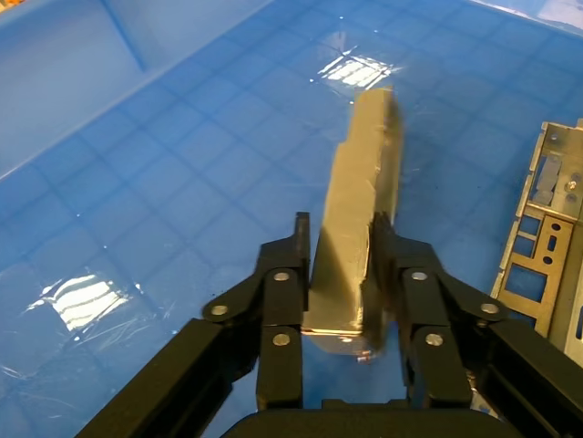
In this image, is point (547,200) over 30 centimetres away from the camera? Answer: No
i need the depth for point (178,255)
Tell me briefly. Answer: Roughly 21.3 centimetres.
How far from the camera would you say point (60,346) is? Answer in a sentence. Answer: That's 19.9 centimetres.
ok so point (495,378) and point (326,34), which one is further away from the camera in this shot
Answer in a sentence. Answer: Point (326,34) is further away.
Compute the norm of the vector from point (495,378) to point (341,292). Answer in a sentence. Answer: I get 6.3 centimetres.
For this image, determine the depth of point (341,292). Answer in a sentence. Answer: That's 14.8 centimetres.
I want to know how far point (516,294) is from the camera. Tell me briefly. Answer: Maybe 16.0 centimetres.
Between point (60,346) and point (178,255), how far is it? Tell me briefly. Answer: 6.9 centimetres
